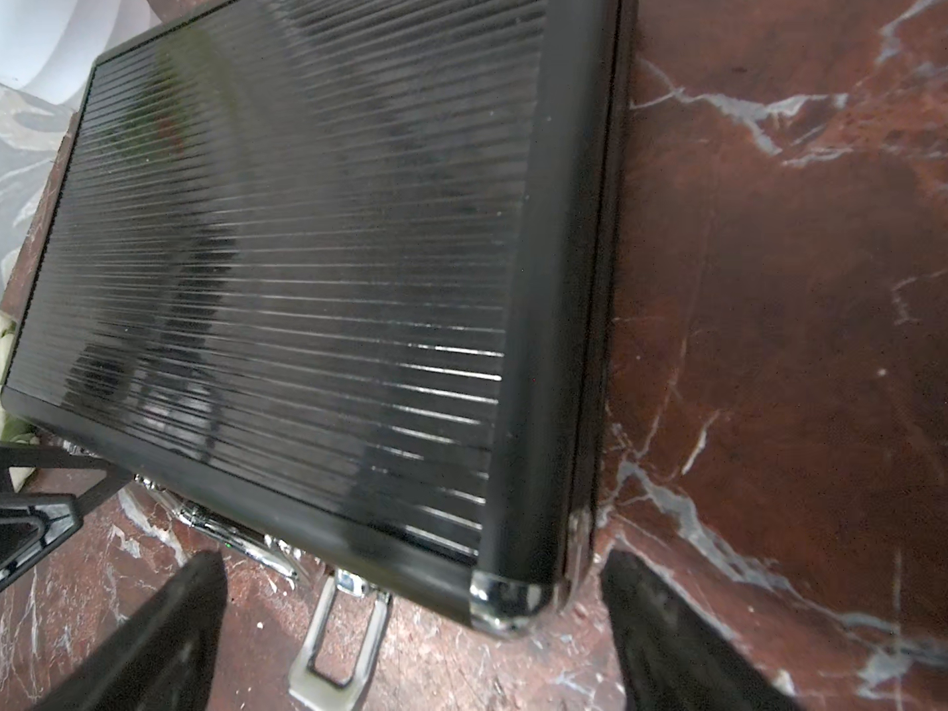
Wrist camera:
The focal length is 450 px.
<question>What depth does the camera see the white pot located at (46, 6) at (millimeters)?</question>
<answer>289 millimetres</answer>
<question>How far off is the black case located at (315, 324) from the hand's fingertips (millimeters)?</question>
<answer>69 millimetres</answer>
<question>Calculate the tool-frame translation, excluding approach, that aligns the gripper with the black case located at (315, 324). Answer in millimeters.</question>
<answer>29 millimetres left and 25 millimetres up</answer>
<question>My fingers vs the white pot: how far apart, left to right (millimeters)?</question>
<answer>237 millimetres left</answer>
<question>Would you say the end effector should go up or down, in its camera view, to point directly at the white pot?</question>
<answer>up</answer>
